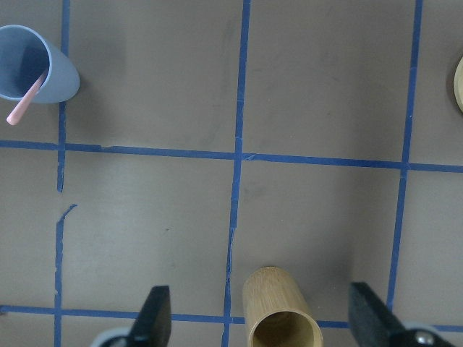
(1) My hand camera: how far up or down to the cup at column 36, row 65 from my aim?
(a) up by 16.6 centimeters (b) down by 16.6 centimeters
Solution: a
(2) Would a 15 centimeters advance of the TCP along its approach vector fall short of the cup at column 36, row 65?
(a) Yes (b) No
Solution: a
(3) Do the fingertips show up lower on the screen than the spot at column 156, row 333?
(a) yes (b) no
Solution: b
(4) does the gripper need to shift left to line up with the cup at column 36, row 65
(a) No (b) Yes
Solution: b
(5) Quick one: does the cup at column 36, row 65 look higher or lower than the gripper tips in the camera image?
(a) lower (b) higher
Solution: b
